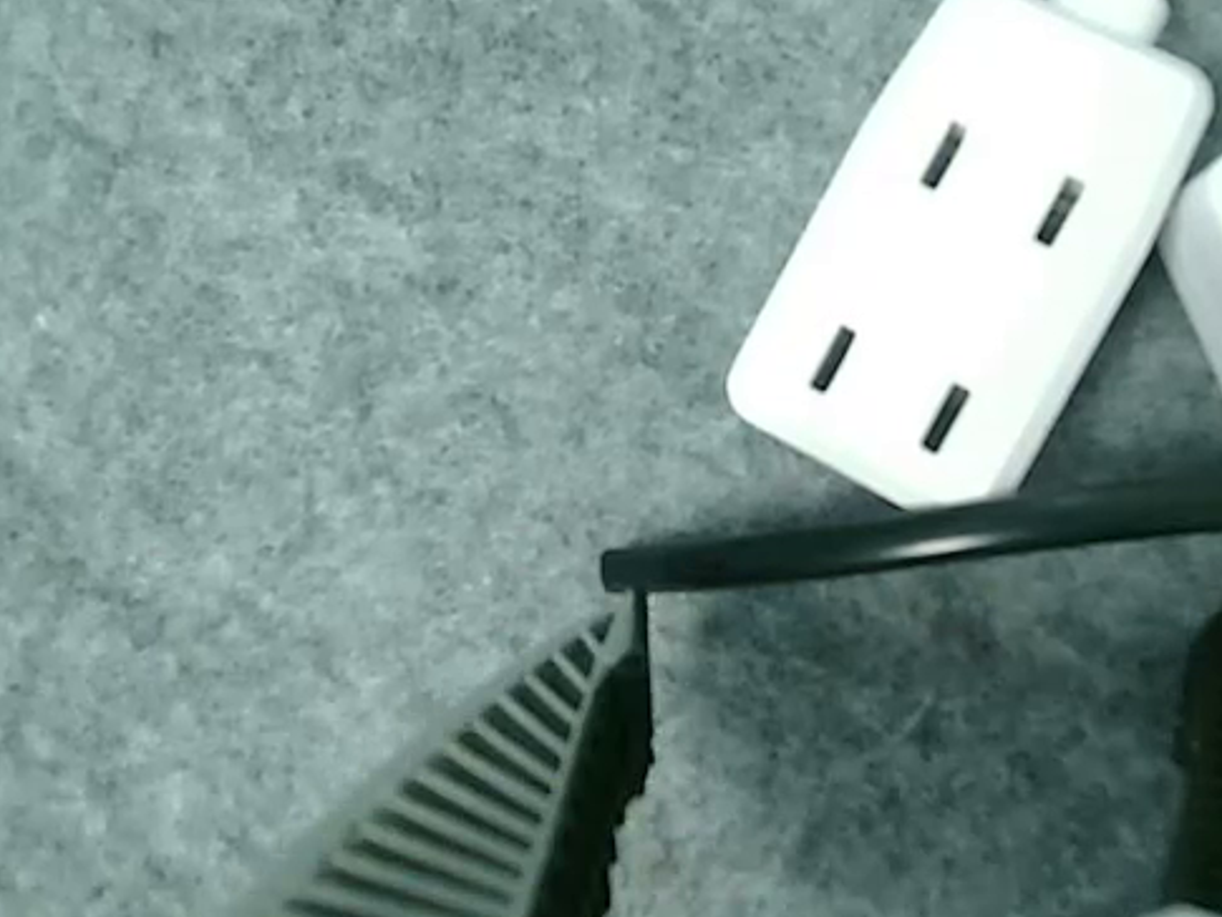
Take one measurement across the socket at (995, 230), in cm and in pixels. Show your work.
Real size ~ 3.0 cm
Edge pixels: (847, 149), (1123, 301)
Apparent size = sqrt((1123 - 847)**2 + (301 - 149)**2) = 315 px
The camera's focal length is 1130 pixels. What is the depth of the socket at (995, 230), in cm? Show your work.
Distance from the camera = focal length * real size / apparent size = 1130 * 3.0 / 315 = 10.8 cm
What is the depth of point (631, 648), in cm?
10.9
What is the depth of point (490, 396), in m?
0.135
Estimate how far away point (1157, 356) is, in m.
0.123
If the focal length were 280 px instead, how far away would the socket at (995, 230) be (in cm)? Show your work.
Distance from the camera = focal length * real size / apparent size = 280 * 3.0 / 315 = 2.7 cm
